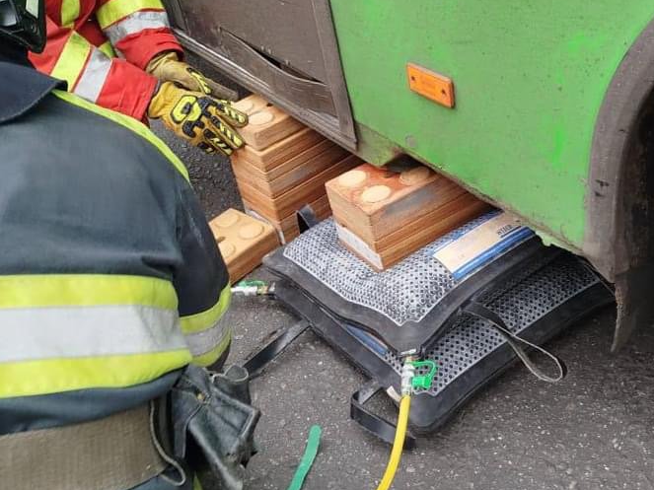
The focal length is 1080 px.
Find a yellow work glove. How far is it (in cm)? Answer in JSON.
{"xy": [198, 118], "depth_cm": 221.4}
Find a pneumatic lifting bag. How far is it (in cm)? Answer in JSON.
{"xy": [438, 304], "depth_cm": 181.6}
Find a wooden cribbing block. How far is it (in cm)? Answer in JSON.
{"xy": [397, 211], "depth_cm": 191.4}
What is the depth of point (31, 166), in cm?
128.2
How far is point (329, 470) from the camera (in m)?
1.822
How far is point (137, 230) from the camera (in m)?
1.353
